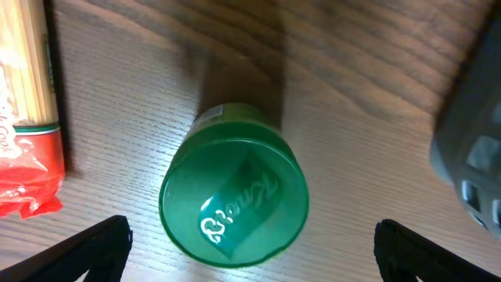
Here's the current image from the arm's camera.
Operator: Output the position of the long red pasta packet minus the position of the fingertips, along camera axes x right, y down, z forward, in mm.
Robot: (-135, -21, 60)
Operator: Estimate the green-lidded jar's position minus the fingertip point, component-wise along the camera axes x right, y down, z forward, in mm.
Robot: (-7, -7, 15)
